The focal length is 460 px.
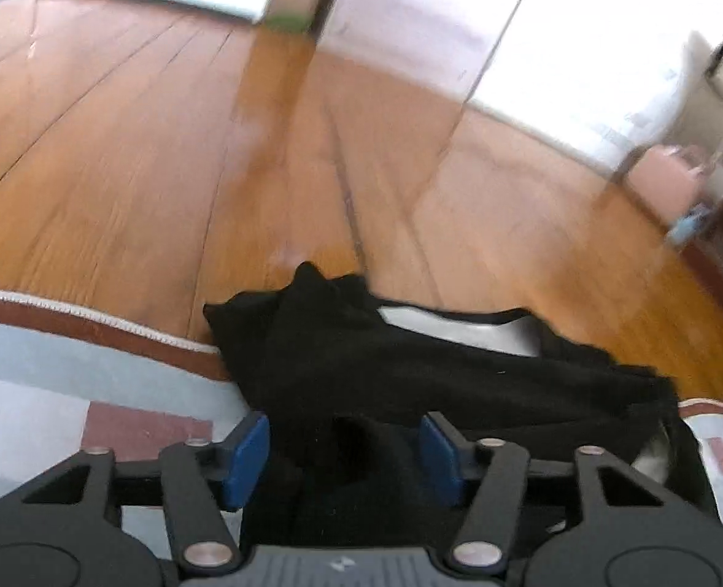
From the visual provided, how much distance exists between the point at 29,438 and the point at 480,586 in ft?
0.68

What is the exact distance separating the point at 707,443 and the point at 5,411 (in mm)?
646

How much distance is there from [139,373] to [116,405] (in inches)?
0.93

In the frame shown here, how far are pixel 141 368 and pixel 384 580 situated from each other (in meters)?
0.21

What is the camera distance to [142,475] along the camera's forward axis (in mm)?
84

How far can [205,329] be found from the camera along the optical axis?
0.858 ft

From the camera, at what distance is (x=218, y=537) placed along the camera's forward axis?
0.207 feet

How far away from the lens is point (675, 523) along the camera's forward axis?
0.06 m

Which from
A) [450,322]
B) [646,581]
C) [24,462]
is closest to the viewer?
[646,581]

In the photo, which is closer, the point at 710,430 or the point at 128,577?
the point at 128,577

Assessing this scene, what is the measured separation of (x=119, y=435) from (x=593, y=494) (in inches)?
7.88

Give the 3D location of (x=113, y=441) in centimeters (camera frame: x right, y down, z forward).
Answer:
(-11.8, 6.8, 18.5)

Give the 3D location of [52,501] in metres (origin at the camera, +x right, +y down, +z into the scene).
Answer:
(-0.063, 0.041, 0.069)

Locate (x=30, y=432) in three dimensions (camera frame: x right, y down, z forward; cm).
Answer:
(-15.6, 6.2, 16.7)

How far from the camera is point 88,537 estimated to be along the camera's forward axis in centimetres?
5.5

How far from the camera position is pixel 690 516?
6.0cm

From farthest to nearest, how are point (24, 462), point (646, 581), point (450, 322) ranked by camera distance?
point (450, 322) → point (24, 462) → point (646, 581)

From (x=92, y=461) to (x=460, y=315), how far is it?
0.31 m

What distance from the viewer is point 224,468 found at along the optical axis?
9.6cm

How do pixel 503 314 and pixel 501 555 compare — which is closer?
pixel 501 555

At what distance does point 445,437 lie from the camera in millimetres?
115

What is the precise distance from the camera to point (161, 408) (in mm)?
210

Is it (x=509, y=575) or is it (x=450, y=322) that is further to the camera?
(x=450, y=322)
